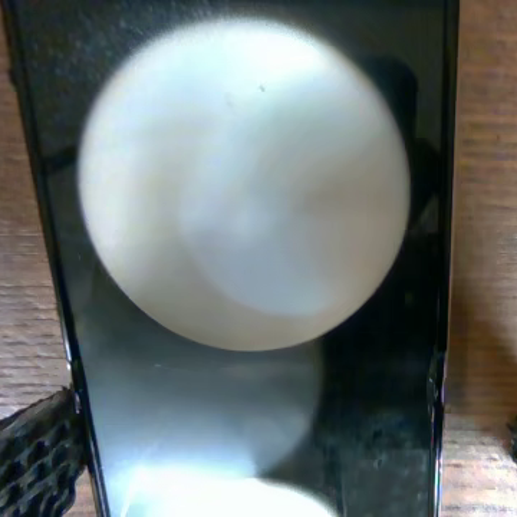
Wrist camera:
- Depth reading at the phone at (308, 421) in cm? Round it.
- 9 cm
